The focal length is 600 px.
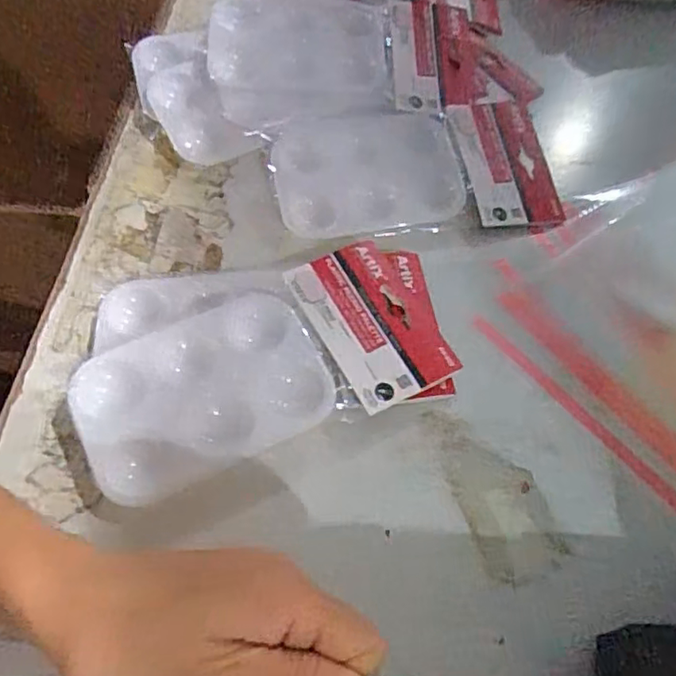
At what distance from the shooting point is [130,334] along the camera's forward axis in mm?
330

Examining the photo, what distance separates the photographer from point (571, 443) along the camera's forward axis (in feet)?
1.08

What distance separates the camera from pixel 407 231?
15.28 inches

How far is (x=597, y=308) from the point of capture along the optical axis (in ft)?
1.26

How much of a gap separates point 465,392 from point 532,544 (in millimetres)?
87

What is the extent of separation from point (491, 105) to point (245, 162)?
7.20 inches

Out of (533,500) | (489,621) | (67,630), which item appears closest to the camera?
(67,630)

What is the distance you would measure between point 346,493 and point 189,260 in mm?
181

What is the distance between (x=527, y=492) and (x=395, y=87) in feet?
0.94

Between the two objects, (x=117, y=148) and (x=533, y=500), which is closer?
(x=533, y=500)

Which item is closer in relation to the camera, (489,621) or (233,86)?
(489,621)

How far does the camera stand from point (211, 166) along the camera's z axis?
1.387 ft

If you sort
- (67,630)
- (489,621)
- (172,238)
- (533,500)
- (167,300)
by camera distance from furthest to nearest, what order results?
(172,238)
(167,300)
(533,500)
(489,621)
(67,630)

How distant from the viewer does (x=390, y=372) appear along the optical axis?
0.33 metres

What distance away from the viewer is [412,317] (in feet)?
1.15

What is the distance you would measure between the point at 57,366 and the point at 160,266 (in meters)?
0.09

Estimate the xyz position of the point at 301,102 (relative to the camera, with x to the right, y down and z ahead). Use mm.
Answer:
(-25, -163, 417)

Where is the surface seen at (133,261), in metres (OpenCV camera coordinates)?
(-0.129, -0.048, 0.384)

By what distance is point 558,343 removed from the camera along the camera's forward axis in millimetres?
370

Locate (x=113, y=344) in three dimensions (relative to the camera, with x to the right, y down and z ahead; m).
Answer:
(-0.120, 0.003, 0.325)

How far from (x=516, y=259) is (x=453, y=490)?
0.16 m

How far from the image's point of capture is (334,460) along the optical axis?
30.9 cm

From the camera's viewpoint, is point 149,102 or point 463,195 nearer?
point 463,195
